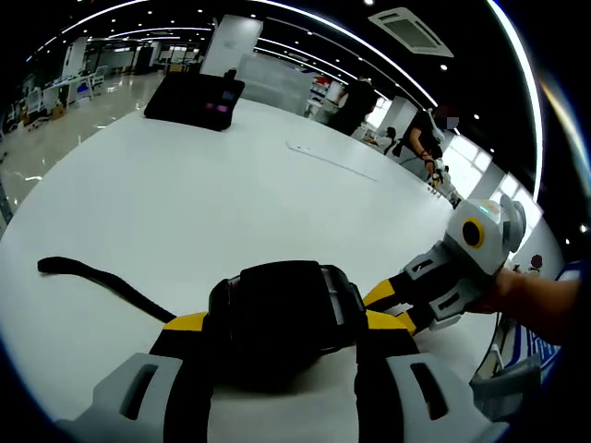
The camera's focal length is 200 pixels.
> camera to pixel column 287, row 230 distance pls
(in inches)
9.7 in
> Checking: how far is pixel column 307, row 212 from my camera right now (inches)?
11.5 in
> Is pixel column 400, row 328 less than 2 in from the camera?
No
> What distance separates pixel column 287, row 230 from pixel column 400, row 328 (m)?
0.185 m
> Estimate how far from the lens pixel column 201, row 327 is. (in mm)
79 mm
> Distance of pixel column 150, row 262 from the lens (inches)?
5.7 in
